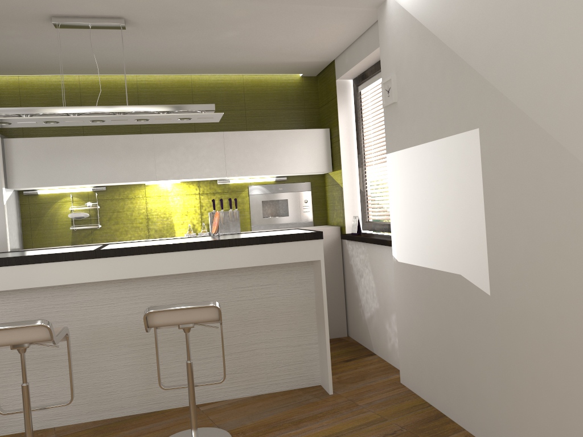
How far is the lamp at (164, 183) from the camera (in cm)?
496.4
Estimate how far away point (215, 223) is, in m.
3.759
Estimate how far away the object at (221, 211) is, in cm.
495.8
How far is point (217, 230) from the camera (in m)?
3.750
